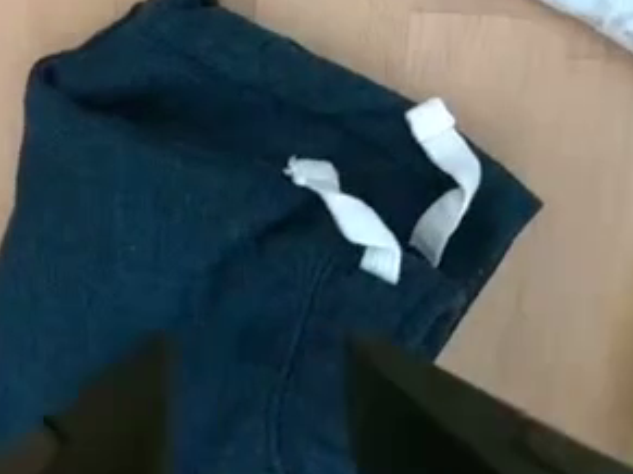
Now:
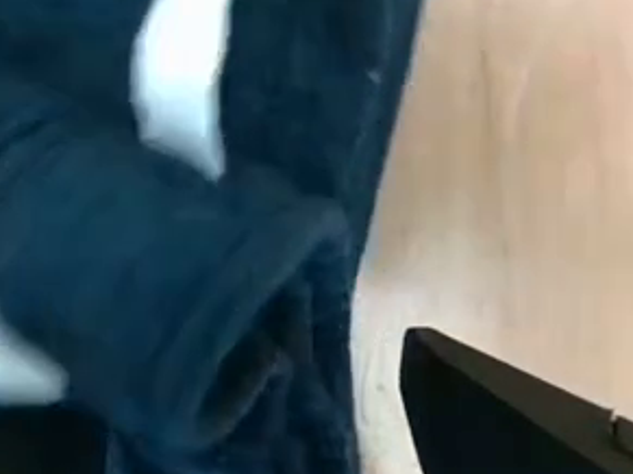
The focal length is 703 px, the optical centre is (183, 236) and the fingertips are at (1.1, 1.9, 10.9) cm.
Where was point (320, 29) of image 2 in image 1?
[468, 250]
